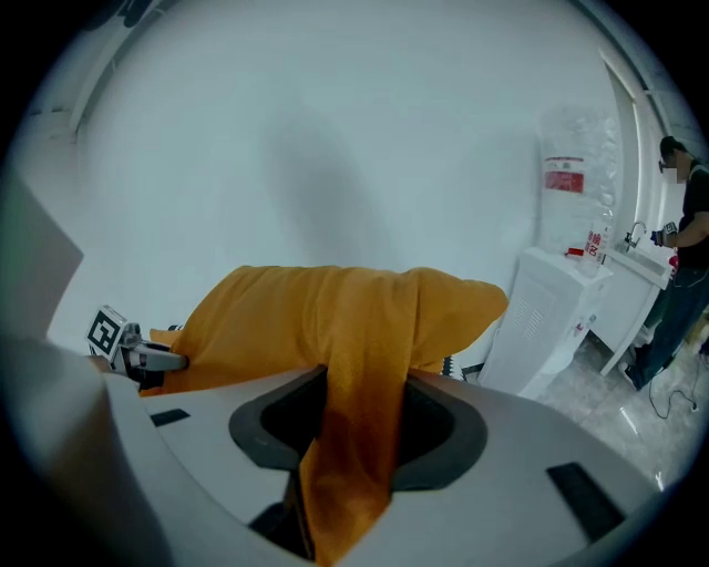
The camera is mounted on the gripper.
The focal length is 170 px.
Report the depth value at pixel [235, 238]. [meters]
Estimated at 0.539 m.
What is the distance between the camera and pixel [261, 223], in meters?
I'd say 0.515 m.
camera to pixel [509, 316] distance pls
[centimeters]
I'd estimate 58.3 cm.
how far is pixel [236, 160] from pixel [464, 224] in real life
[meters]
The distance is about 0.800 m.
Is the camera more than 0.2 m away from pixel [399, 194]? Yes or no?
Yes
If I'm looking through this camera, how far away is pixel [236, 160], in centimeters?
It's 41.6 cm away.
